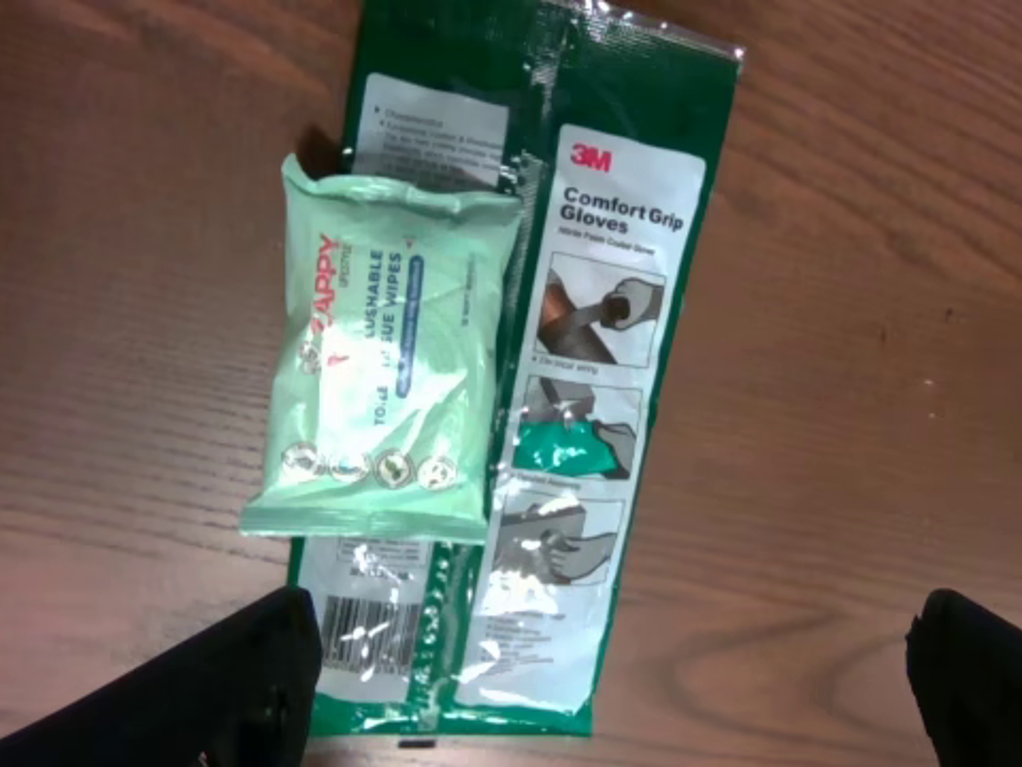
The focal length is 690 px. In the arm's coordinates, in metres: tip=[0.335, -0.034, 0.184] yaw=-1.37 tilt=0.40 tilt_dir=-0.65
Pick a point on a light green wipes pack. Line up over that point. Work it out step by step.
Light green wipes pack: at (399, 248)
Going straight down, the gripper lands at: (472, 393)
Offset right in the picture: about -0.022 m
Offset up in the picture: about 0.050 m
Picture right, in the arm's axes = (cos(yaw), sin(yaw)) = (cos(-1.37), sin(-1.37)) = (0.199, -0.980)
Picture up, in the arm's axes = (-sin(yaw), cos(yaw)) = (0.980, 0.199)
Move = offset right * picture right + offset up * picture up = -0.022 * (0.199, -0.980) + 0.050 * (0.980, 0.199) = (0.045, 0.032) m
Target = tip + move = (0.335, -0.034) + (0.045, 0.032) = (0.380, -0.002) m
Distance to move = sqrt(0.045^2 + 0.032^2) = 0.055 m
Lined up to begin with (within 0.02 m)? 0.055 >= 0.02, so no
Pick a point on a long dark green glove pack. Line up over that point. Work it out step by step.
Long dark green glove pack: at (550, 103)
Going straight down, the gripper lands at: (472, 393)
Offset right in the picture: about 0.032 m
Offset up in the picture: about 0.103 m
Picture right, in the arm's axes = (cos(yaw), sin(yaw)) = (cos(-1.37), sin(-1.37)) = (0.199, -0.980)
Picture up, in the arm's axes = (-sin(yaw), cos(yaw)) = (0.980, 0.199)
Move = offset right * picture right + offset up * picture up = 0.032 * (0.199, -0.980) + 0.103 * (0.980, 0.199) = (0.107, -0.011) m
Target = tip + move = (0.335, -0.034) + (0.107, -0.011) = (0.442, -0.045) m
Distance to move = sqrt(0.107^2 + (-0.011)^2) = 0.108 m
Lined up to begin with (within 0.02 m)? 0.108 >= 0.02, so no
